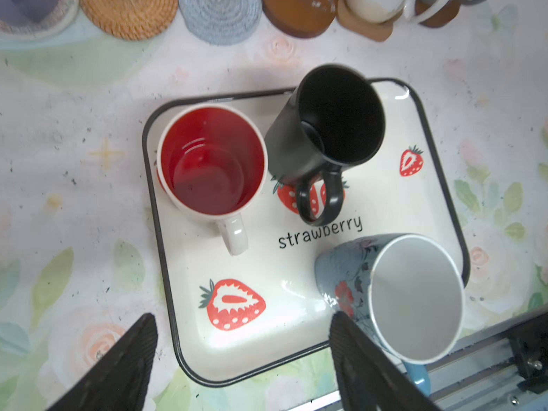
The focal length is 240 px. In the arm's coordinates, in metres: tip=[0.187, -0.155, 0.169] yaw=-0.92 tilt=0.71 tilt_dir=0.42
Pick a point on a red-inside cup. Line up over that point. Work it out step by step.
Red-inside cup: pixel (212, 162)
Spot straight below the gripper: (214, 281)
Gap right in the image ≈ -0.006 m
Gap up in the image ≈ 0.116 m
Image right, in the arm's axes = (cos(yaw), sin(yaw)) = (cos(-0.92), sin(-0.92)) = (0.606, -0.796)
Image up, in the arm's axes = (-sin(yaw), cos(yaw)) = (0.796, 0.606)
Move = gap right · image right + gap up · image up = -0.006 · (0.606, -0.796) + 0.116 · (0.796, 0.606) = (0.089, 0.075) m
Target = tip + move = (0.187, -0.155) + (0.089, 0.075) = (0.276, -0.080) m
Distance to move = √(0.089² + 0.075²) = 0.116 m
Lined up already (within 0.02 m)? 0.116 ≥ 0.02, so no
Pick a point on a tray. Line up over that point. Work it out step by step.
Tray: pixel (280, 268)
Spot straight below the gripper: (214, 281)
Gap right in the image ≈ 0.073 m
Gap up in the image ≈ 0.011 m
Image right, in the arm's axes = (cos(yaw), sin(yaw)) = (cos(-0.92), sin(-0.92)) = (0.606, -0.796)
Image up, in the arm's axes = (-sin(yaw), cos(yaw)) = (0.796, 0.606)
Move = gap right · image right + gap up · image up = 0.073 · (0.606, -0.796) + 0.011 · (0.796, 0.606) = (0.053, -0.051) m
Target = tip + move = (0.187, -0.155) + (0.053, -0.051) = (0.240, -0.206) m
Distance to move = √(0.053² + (-0.051)²) = 0.074 m
Lined up already (within 0.02 m)? 0.074 ≥ 0.02, so no
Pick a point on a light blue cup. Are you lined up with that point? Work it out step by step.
Light blue cup: pixel (415, 300)
Spot straight below the gripper: (214, 281)
Gap right in the image ≈ 0.164 m
Gap up in the image ≈ -0.011 m
Image right, in the arm's axes = (cos(yaw), sin(yaw)) = (cos(-0.92), sin(-0.92)) = (0.606, -0.796)
Image up, in the arm's axes = (-sin(yaw), cos(yaw)) = (0.796, 0.606)
Move = gap right · image right + gap up · image up = 0.164 · (0.606, -0.796) + (-0.011) · (0.796, 0.606) = (0.091, -0.137) m
Target = tip + move = (0.187, -0.155) + (0.091, -0.137) = (0.278, -0.292) m
Distance to move = √(0.091² + (-0.137)²) = 0.164 m
Lined up (within 0.02 m)? 0.164 ≥ 0.02, so no
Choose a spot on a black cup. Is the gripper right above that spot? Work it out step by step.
Black cup: pixel (336, 118)
Spot straight below the gripper: (214, 281)
Gap right in the image ≈ 0.119 m
Gap up in the image ≈ 0.155 m
Image right, in the arm's axes = (cos(yaw), sin(yaw)) = (cos(-0.92), sin(-0.92)) = (0.606, -0.796)
Image up, in the arm's axes = (-sin(yaw), cos(yaw)) = (0.796, 0.606)
Move = gap right · image right + gap up · image up = 0.119 · (0.606, -0.796) + 0.155 · (0.796, 0.606) = (0.195, -0.001) m
Target = tip + move = (0.187, -0.155) + (0.195, -0.001) = (0.382, -0.156) m
Distance to move = √(0.195² + (-0.001)²) = 0.195 m
Lined up (within 0.02 m)? 0.195 ≥ 0.02, so no
